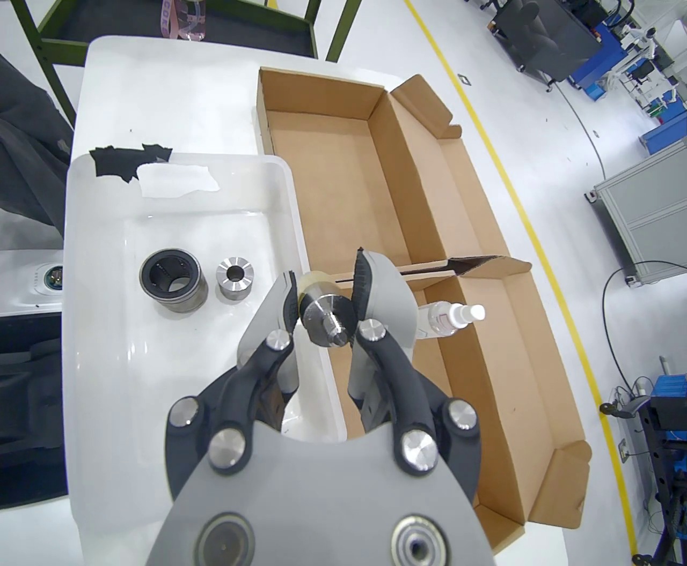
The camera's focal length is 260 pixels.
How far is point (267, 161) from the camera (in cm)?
27.5
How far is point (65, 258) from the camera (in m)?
0.190
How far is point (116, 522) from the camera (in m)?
0.201
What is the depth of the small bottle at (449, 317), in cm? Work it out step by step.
Actual span ≈ 3.7 cm
Endpoints: (448, 302), (452, 335)
Span in pixels = √((452 - 448)² + (335 - 302)²) = 33 px
Depth = focal length × actual span / span in pixels = 260 × 3.7 / 33 = 29.2 cm
